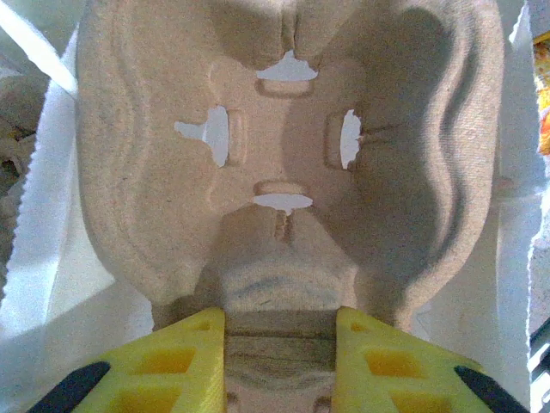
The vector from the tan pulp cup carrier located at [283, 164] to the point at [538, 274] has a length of 14.8 in.
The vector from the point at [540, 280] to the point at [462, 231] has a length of 14.6 in.
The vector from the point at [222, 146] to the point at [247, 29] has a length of 1.5 in.
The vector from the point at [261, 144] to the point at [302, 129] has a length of 0.6 in.
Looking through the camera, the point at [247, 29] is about 3.8 in away.
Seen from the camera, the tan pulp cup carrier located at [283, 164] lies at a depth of 4.7 in.
